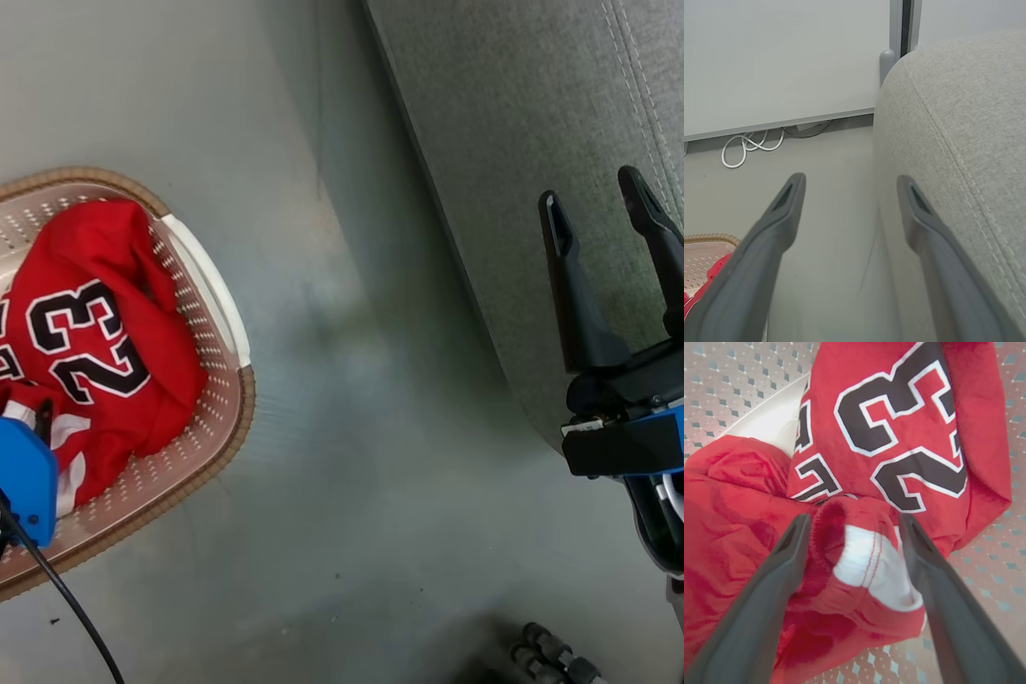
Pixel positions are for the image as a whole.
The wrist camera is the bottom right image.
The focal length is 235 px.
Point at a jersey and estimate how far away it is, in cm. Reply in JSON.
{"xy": [901, 424], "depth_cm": 12.7}
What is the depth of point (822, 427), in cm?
13.5
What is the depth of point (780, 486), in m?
0.168
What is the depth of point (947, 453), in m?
0.132
